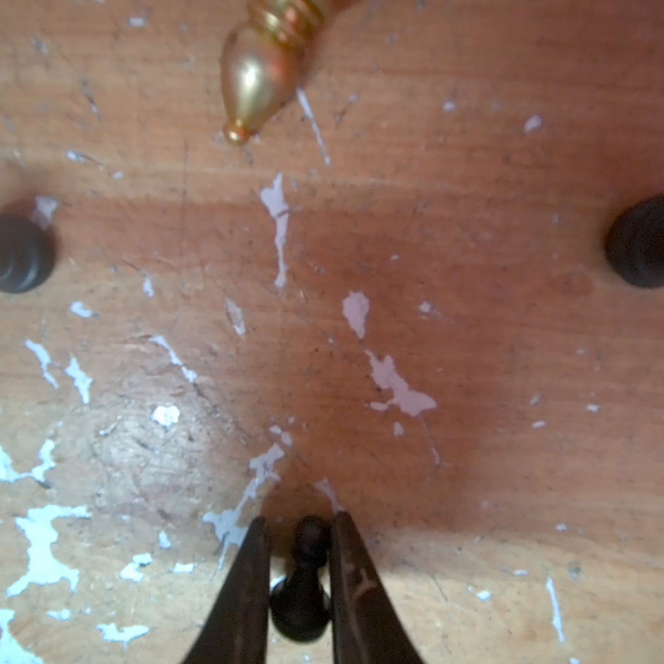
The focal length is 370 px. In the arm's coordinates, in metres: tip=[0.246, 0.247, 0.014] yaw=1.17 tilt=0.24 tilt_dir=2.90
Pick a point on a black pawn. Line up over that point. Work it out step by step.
Black pawn: at (300, 605)
Where the gripper would land: (304, 536)
Error right in the image ≈ 0.000 m
Error up in the image ≈ -0.007 m
Image right, in the arm's axes = (cos(yaw), sin(yaw)) = (cos(1.17), sin(1.17)) = (0.390, 0.921)
Image up, in the arm's axes = (-sin(yaw), cos(yaw)) = (-0.921, 0.390)
Move = error right × image right + error up × image up = 0.000 × (0.390, 0.921) + (-0.007) × (-0.921, 0.390) = (0.006, -0.003) m
New position = tip + move = (0.246, 0.247) + (0.006, -0.003) = (0.252, 0.244) m
Length of the move = √(0.006² + (-0.003)²) = 0.007 m
Lined up before moving (within 0.02 m)? 0.007 < 0.02, so yes
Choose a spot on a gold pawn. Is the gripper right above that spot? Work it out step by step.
Gold pawn: at (267, 45)
Where the gripper would land: (304, 536)
Error right in the image ≈ -0.006 m
Error up in the image ≈ 0.099 m
Image right, in the arm's axes = (cos(yaw), sin(yaw)) = (cos(1.17), sin(1.17)) = (0.390, 0.921)
Image up, in the arm's axes = (-sin(yaw), cos(yaw)) = (-0.921, 0.390)
Move = error right × image right + error up × image up = -0.006 × (0.390, 0.921) + 0.099 × (-0.921, 0.390) = (-0.094, 0.033) m
New position = tip + move = (0.246, 0.247) + (-0.094, 0.033) = (0.152, 0.280) m
Length of the move = √((-0.094)² + 0.033²) = 0.100 m
Lined up (within 0.02 m)? 0.100 ≥ 0.02, so no
